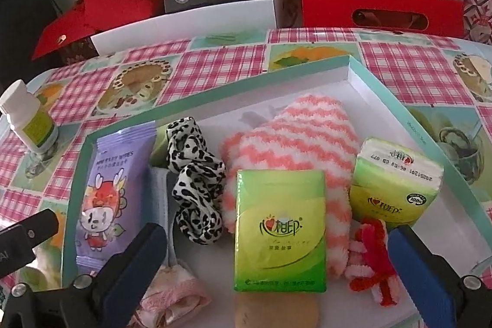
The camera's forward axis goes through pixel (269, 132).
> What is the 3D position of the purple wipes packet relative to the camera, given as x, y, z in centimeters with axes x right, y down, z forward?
(-9.7, 4.4, 13.1)
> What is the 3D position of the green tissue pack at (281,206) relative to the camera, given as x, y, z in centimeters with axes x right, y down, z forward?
(0.3, 2.9, 13.1)
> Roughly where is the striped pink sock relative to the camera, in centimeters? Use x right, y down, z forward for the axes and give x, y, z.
(2.6, -1.0, 18.7)
